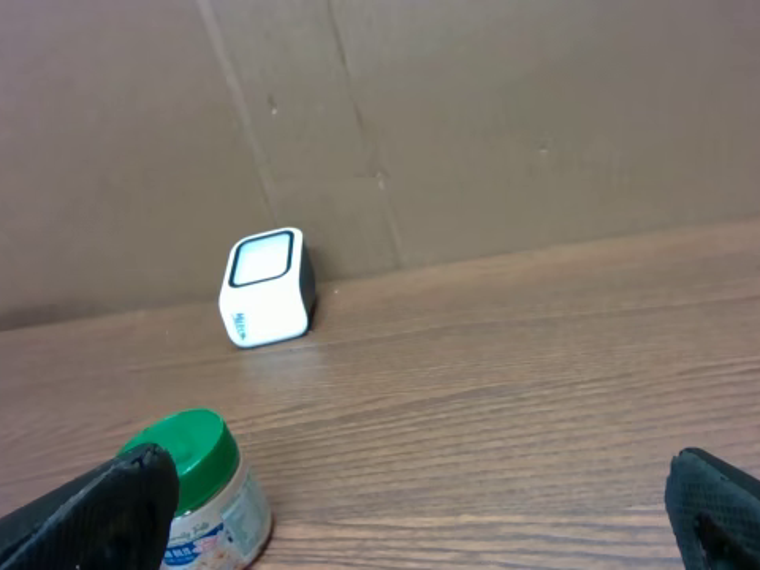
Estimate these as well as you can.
Along where the gripper points, the separation between its tips and the green cap is 0.16 m.
The lateral correction needed for the green cap is to the left.
